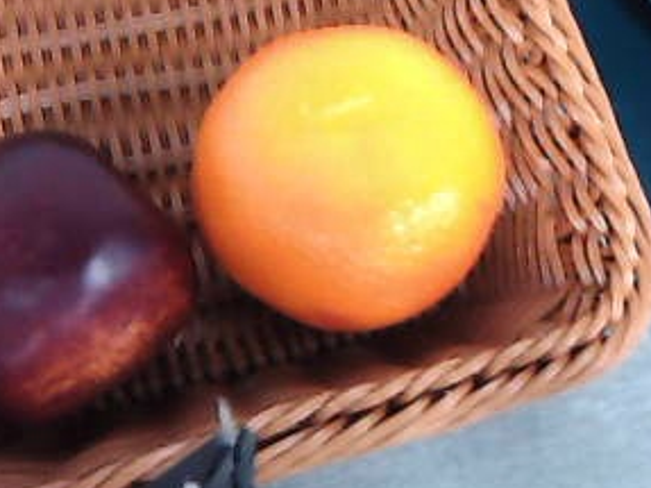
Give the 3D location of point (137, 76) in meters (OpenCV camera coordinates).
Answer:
(-0.054, -0.049, 0.309)

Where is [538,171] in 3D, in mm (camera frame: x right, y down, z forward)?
(55, -19, 265)

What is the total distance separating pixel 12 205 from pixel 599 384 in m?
0.168

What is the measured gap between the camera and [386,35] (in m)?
0.254

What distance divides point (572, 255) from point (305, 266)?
0.224ft

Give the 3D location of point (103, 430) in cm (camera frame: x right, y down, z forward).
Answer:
(-5.1, 4.4, 25.7)

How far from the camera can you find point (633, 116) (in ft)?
1.069

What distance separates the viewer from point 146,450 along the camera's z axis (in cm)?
22.2

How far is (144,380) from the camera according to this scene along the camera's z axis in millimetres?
279

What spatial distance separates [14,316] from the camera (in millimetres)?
225

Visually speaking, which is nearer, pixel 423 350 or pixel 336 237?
pixel 336 237

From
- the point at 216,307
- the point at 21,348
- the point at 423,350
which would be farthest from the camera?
the point at 216,307

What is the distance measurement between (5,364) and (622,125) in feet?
0.649

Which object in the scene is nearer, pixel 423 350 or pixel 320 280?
pixel 320 280

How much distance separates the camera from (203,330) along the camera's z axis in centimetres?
28.5

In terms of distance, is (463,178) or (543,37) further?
(543,37)

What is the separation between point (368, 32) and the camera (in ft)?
0.835

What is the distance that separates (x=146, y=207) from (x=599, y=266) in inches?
4.21

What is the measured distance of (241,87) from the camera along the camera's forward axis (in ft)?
0.824

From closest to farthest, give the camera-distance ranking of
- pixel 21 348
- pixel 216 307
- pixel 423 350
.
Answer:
1. pixel 21 348
2. pixel 423 350
3. pixel 216 307

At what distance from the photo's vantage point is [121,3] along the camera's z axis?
0.317 meters

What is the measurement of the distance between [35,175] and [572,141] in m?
0.127

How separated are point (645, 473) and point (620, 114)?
115 mm
